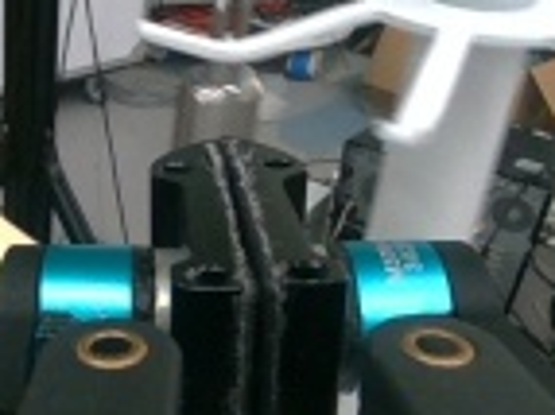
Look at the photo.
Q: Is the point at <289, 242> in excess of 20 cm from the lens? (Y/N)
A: N
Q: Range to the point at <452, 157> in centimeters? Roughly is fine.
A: Approximately 15 cm.
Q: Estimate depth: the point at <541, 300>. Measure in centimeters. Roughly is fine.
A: 208 cm from the camera.
